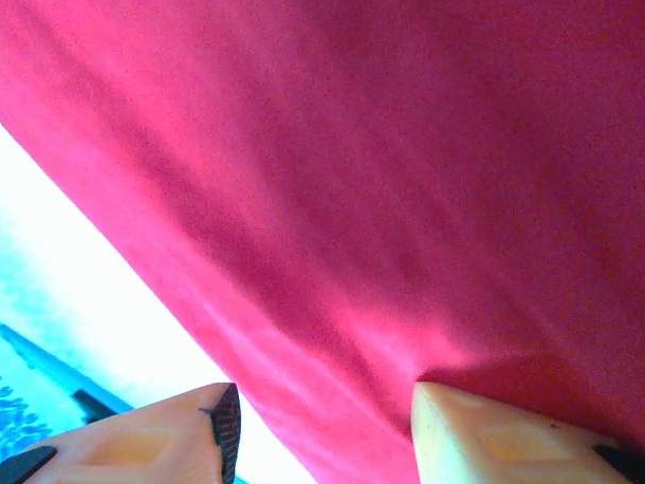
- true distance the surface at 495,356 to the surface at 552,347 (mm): 11
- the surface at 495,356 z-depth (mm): 80
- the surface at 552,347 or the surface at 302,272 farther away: surface at 302,272
